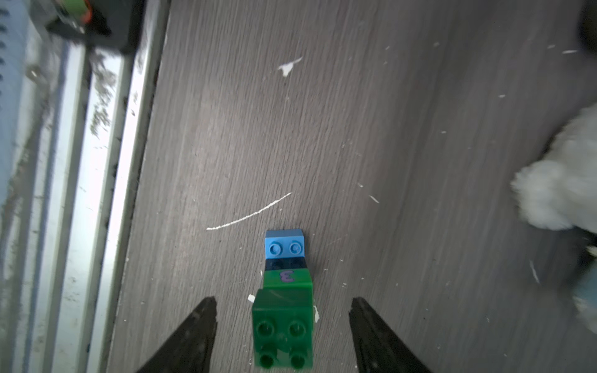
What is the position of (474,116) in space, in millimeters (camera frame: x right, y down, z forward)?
(163, -58, 182)

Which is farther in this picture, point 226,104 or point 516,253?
point 516,253

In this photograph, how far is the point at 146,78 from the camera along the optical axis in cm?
16.9

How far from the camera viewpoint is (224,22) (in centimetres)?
16.7

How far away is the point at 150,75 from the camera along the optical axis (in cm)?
17.1

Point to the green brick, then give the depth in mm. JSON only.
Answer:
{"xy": [284, 329], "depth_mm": 110}

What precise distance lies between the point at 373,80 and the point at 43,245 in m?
0.308

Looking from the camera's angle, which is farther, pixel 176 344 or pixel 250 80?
pixel 250 80

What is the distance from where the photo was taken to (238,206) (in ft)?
0.596

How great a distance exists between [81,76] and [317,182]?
0.675ft

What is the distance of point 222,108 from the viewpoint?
0.173 meters

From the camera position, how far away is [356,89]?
17.5 centimetres

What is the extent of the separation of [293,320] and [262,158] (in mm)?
114

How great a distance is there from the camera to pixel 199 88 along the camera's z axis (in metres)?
0.171

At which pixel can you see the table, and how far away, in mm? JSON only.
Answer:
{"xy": [387, 129], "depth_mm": 180}

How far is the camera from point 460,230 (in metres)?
0.192

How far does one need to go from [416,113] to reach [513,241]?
146mm

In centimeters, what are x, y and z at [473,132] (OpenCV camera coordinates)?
(16.3, -4.5, 18.3)

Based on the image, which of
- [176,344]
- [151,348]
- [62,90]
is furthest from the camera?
[151,348]
